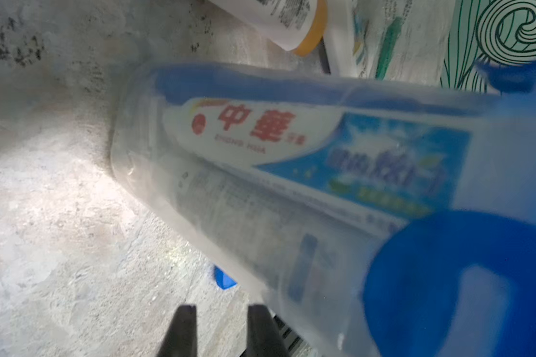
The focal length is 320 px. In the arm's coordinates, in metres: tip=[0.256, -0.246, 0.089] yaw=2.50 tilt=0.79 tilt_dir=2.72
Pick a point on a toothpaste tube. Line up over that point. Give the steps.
Toothpaste tube: pixel (265, 133)
Going straight down, the gripper lands at: (98, 209)
Gap right in the picture ~ 0.014 m
Gap up in the picture ~ 0.049 m
Picture right, in the arm's axes = (cos(yaw), sin(yaw)) = (cos(2.50), sin(2.50)) = (-0.801, 0.598)
Picture up, in the arm's axes = (-sin(yaw), cos(yaw)) = (-0.598, -0.801)
Move = gap right * picture right + gap up * picture up = 0.014 * (-0.801, 0.598) + 0.049 * (-0.598, -0.801) = (-0.041, -0.031) m
Goal = tip + move = (0.256, -0.246) + (-0.041, -0.031) = (0.215, -0.277) m
Distance to move = sqrt((-0.041)**2 + (-0.031)**2) = 0.051 m
Lined up before the move (within 0.02 m)? 0.051 >= 0.02, so no
